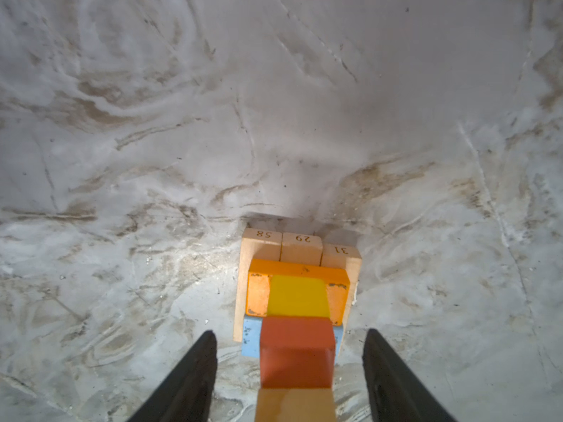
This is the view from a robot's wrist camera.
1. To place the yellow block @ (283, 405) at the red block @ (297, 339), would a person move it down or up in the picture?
up
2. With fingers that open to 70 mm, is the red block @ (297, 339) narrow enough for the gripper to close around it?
yes
